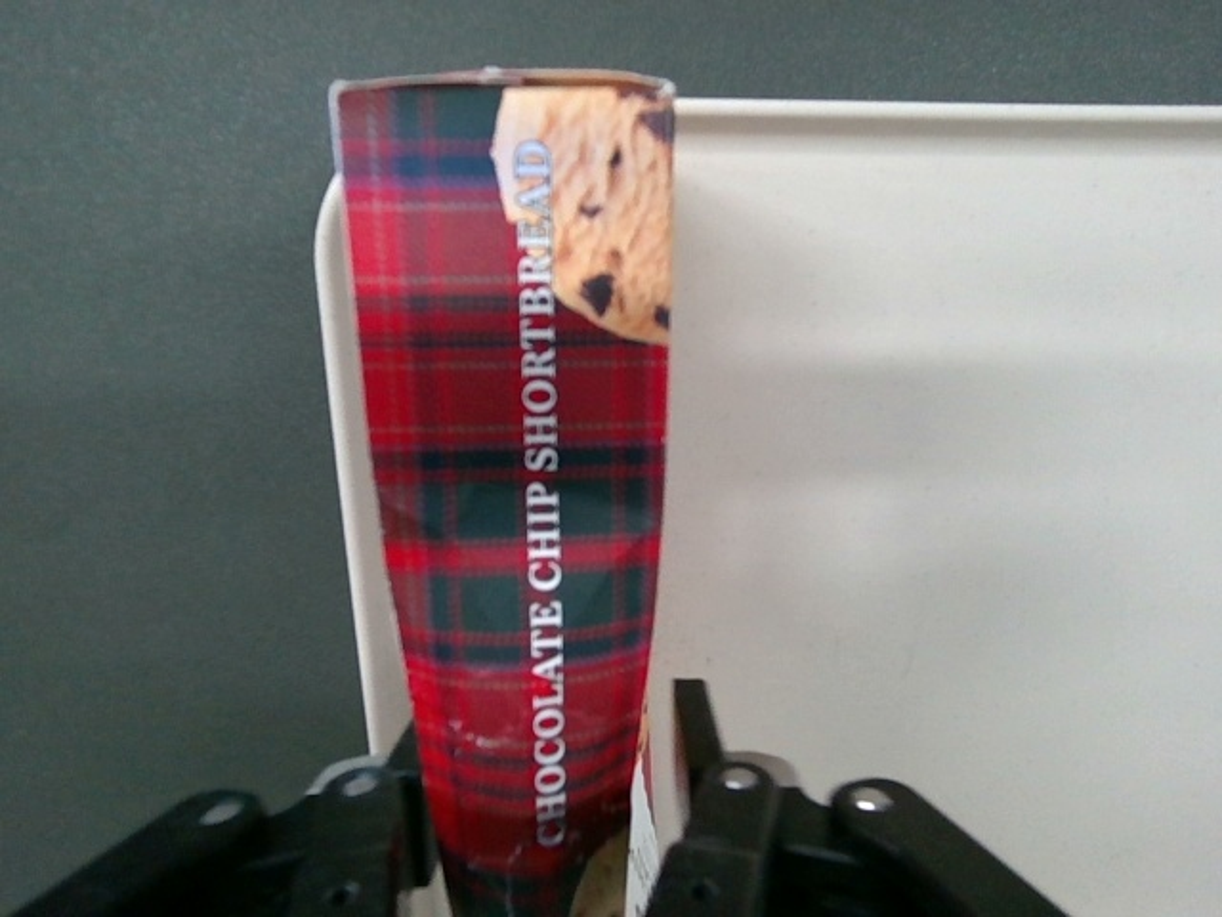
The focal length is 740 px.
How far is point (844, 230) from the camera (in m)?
0.18
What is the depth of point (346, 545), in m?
0.19
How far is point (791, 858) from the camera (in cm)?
10.2
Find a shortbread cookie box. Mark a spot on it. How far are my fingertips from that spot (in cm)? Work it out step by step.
Where the fingertips would meet: at (561, 706), depth ≈ 16.3 cm
Shortbread cookie box: at (526, 480), depth ≈ 10.1 cm
Ahead = object depth − fingertip depth = 10.1 − 16.3 = -6.2 cm
Right of the fingertips ≈ 0.0 cm
Down from the fingertips ≈ -5.1 cm
Distance = √(ahead² + right² + down²) = √((-6.2)² + 0.0² + (-5.1)²) = 8.0 cm
